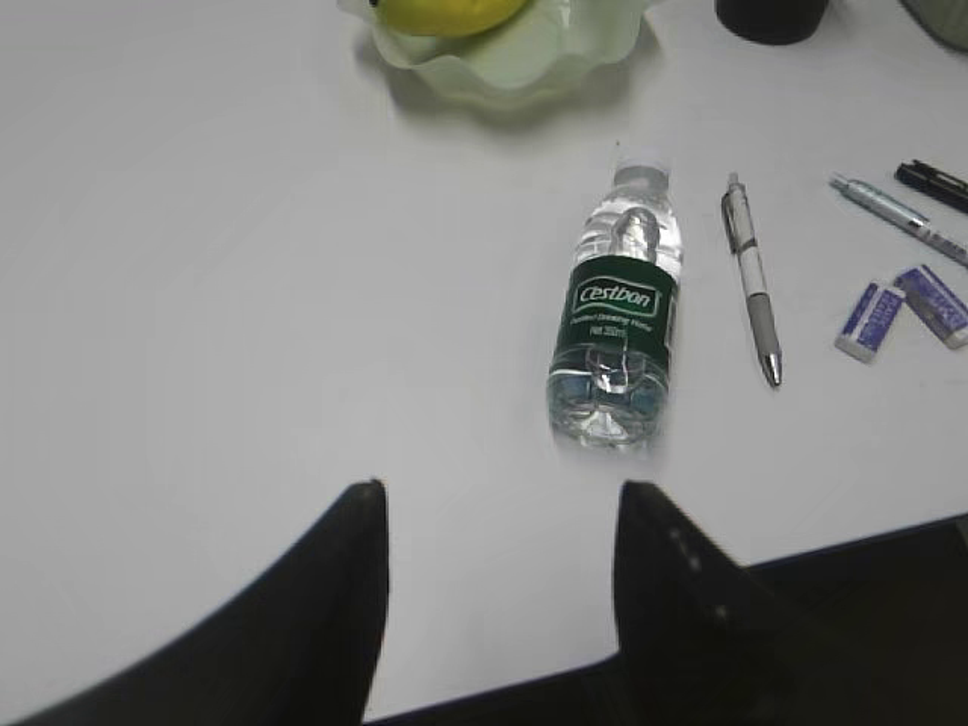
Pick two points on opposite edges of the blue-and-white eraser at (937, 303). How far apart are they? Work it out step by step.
True size ≈ 2.2 cm
Edges: (921, 319), (951, 292)
Apparent size = √((951 − 921)² + (319 − 292)²) = 40 px
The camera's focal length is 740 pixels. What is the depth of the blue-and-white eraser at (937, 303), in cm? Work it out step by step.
Distance from the camera = focal length × true size ÷ apparent size = 740 × 2.2 ÷ 40 = 40.7 cm
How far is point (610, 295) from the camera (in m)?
0.364
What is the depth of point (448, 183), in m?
0.479
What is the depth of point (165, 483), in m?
0.373
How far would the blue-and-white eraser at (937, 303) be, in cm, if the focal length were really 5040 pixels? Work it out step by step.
Distance from the camera = focal length × true size ÷ apparent size = 5040 × 2.2 ÷ 40 = 277.2 cm
